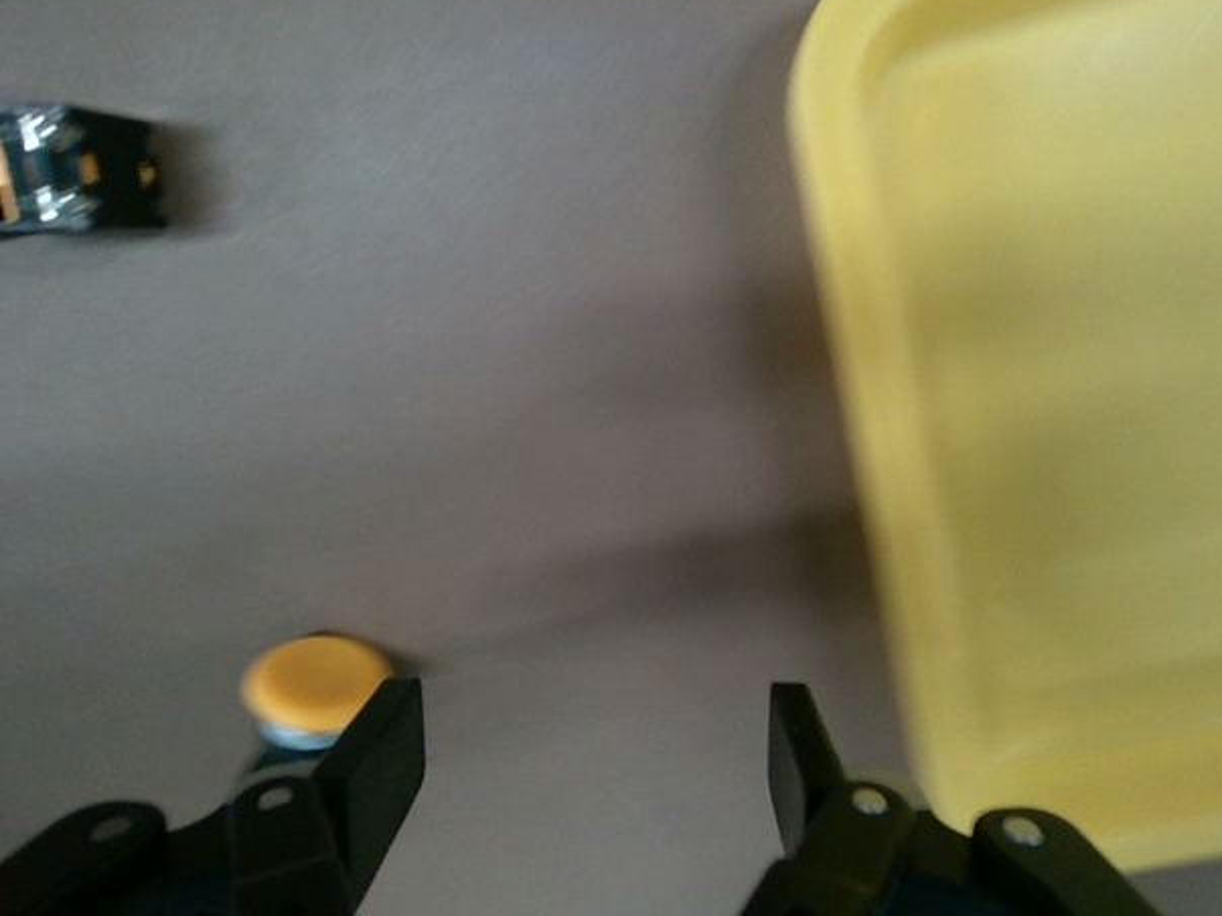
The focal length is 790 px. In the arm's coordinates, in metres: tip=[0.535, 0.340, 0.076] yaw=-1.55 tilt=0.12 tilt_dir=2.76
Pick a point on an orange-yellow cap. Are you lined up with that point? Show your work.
Orange-yellow cap: at (309, 683)
Going straight down, the gripper lands at: (628, 567)
Error right in the image ~ -0.093 m
Error up in the image ~ -0.027 m
Image right, in the arm's axes = (cos(yaw), sin(yaw)) = (cos(-1.55), sin(-1.55)) = (0.021, -1.000)
Image up, in the arm's axes = (-sin(yaw), cos(yaw)) = (1.000, 0.021)
Move = error right * image right + error up * image up = -0.093 * (0.021, -1.000) + (-0.027) * (1.000, 0.021) = (-0.029, 0.092) m
Target = tip + move = (0.535, 0.340) + (-0.029, 0.092) = (0.506, 0.432) m
Length of the move = sqrt((-0.029)**2 + 0.092**2) = 0.096 m
Lined up (within 0.02 m)? 0.096 >= 0.02, so no
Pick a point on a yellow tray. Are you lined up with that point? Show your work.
Yellow tray: at (1046, 130)
Going straight down, the gripper lands at: (628, 567)
Error right in the image ~ 0.113 m
Error up in the image ~ 0.125 m
Image right, in the arm's axes = (cos(yaw), sin(yaw)) = (cos(-1.55), sin(-1.55)) = (0.021, -1.000)
Image up, in the arm's axes = (-sin(yaw), cos(yaw)) = (1.000, 0.021)
Move = error right * image right + error up * image up = 0.113 * (0.021, -1.000) + 0.125 * (1.000, 0.021) = (0.127, -0.110) m
Target = tip + move = (0.535, 0.340) + (0.127, -0.110) = (0.662, 0.230) m
Length of the move = sqrt(0.127**2 + (-0.110)**2) = 0.168 m
Lined up (within 0.02 m)? 0.168 >= 0.02, so no
